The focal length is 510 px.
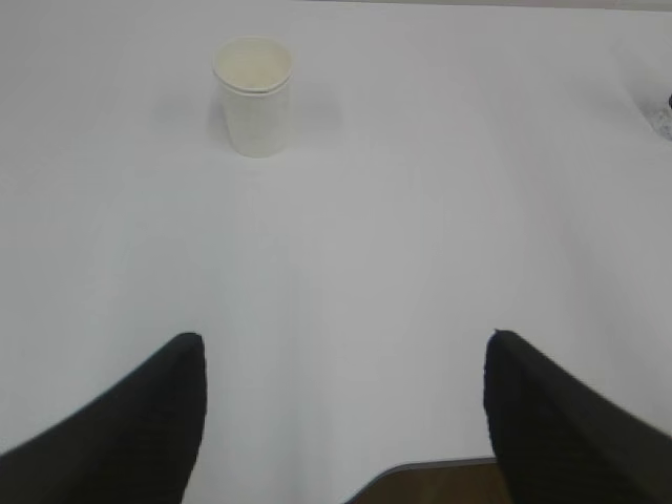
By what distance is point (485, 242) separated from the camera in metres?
0.456

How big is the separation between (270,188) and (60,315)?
198mm

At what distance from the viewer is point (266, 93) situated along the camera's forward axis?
42.8 centimetres

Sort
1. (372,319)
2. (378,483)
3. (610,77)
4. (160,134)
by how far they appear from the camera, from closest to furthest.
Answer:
(378,483)
(372,319)
(160,134)
(610,77)

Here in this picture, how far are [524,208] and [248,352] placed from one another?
284 millimetres

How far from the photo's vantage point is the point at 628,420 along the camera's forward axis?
0.257 ft

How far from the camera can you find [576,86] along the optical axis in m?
0.602

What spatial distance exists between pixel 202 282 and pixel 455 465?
22.6cm

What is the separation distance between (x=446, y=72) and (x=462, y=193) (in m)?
0.186

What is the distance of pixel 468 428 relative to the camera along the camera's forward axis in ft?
1.169

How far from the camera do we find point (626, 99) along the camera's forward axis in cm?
59.5

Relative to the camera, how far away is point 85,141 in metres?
0.489

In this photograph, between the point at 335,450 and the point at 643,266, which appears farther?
the point at 643,266

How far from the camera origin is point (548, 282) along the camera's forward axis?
1.422 ft

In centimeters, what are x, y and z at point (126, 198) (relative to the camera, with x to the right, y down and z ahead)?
(-18.3, -3.1, 45.3)

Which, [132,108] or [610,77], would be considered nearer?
[132,108]

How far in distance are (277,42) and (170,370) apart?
416 mm

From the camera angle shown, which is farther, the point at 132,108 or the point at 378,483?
the point at 132,108

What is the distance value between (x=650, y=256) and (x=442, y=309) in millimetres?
202

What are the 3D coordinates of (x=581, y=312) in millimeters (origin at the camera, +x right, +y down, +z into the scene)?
(197, 62, 419)

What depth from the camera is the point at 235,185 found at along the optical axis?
47.3cm

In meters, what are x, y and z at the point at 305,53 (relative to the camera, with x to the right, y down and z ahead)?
(-0.036, -0.211, 0.601)

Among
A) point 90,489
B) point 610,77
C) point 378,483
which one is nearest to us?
point 90,489
